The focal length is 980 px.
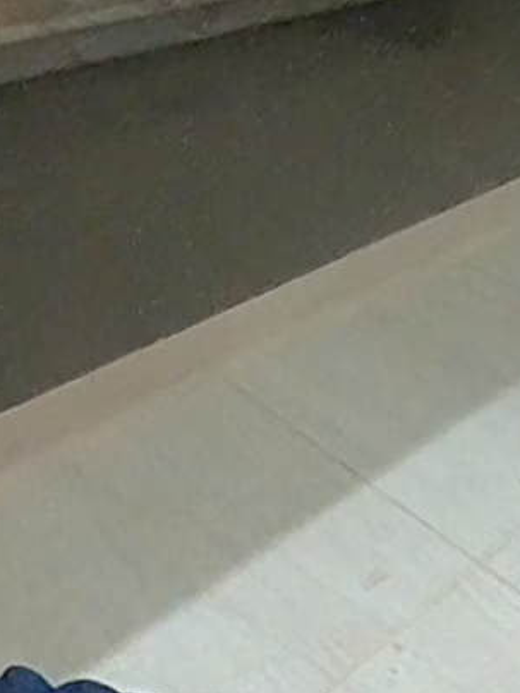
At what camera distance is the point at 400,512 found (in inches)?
53.72

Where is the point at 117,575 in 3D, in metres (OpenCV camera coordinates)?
(-0.181, 0.291, 1.226)

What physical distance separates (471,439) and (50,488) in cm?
61.7

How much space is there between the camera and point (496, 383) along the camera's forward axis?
1.714 metres

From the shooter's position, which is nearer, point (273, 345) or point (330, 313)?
point (273, 345)

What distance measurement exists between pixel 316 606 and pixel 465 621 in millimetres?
187

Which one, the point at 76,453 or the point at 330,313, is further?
the point at 330,313

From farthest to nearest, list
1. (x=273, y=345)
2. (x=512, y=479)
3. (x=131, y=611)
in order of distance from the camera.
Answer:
(x=273, y=345), (x=512, y=479), (x=131, y=611)

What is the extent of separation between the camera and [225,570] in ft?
4.109

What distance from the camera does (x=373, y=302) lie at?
177.6 cm

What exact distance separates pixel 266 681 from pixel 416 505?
0.385 meters

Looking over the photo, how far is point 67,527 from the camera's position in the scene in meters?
1.252

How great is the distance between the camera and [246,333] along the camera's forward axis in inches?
62.98

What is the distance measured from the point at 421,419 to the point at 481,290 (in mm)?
253

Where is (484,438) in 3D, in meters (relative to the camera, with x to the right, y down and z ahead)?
(0.335, 0.138, 1.459)

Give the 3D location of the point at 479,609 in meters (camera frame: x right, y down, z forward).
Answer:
(0.277, 0.333, 1.226)

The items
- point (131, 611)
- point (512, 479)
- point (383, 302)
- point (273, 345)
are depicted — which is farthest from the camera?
point (383, 302)

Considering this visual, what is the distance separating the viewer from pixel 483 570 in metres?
1.277

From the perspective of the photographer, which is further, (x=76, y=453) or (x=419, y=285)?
(x=419, y=285)

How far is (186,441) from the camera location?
139.5 centimetres

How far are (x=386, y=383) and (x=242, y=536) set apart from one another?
57.6cm

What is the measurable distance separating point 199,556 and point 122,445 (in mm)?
198

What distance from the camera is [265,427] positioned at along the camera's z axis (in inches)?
56.98
